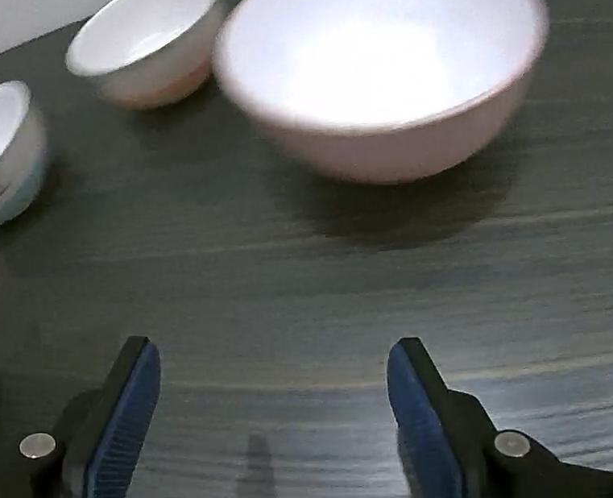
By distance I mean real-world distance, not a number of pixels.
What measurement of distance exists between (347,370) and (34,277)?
0.22 meters

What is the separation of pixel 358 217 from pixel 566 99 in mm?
151

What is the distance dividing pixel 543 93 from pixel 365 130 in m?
0.17

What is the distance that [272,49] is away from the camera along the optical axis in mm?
253

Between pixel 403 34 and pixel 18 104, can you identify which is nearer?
pixel 403 34

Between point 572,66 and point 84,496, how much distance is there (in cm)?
33.3

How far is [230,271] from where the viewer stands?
0.26 m

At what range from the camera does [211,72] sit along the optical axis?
1.154 feet

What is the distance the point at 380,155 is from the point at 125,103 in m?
0.21

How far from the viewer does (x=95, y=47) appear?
0.33 meters

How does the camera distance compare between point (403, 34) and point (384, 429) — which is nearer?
point (384, 429)

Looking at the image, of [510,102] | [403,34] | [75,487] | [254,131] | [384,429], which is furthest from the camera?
[254,131]

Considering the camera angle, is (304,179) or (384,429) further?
(304,179)

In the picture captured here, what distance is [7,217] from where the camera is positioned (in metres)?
0.31

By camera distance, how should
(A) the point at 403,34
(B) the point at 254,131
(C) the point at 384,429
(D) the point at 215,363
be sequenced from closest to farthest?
(C) the point at 384,429
(D) the point at 215,363
(A) the point at 403,34
(B) the point at 254,131

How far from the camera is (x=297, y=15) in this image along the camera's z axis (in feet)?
0.85

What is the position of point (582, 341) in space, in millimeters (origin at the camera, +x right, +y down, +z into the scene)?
(127, 43, 199)

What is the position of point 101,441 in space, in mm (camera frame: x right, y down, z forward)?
(-36, 35, 79)

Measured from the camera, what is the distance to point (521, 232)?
23.3cm

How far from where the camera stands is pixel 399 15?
26.6 centimetres

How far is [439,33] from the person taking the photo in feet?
0.85

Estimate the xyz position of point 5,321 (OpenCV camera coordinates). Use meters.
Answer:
(-0.202, 0.052, 0.288)

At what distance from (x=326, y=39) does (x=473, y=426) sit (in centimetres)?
24.4
